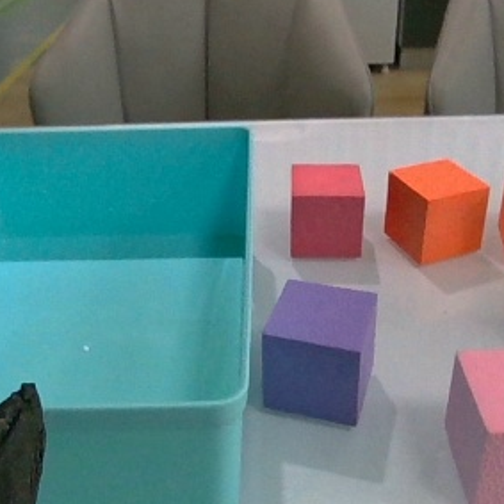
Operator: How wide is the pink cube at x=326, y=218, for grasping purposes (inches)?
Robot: Approximately 2.3 inches.
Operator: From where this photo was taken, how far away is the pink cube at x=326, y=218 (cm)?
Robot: Approximately 57.6 centimetres.
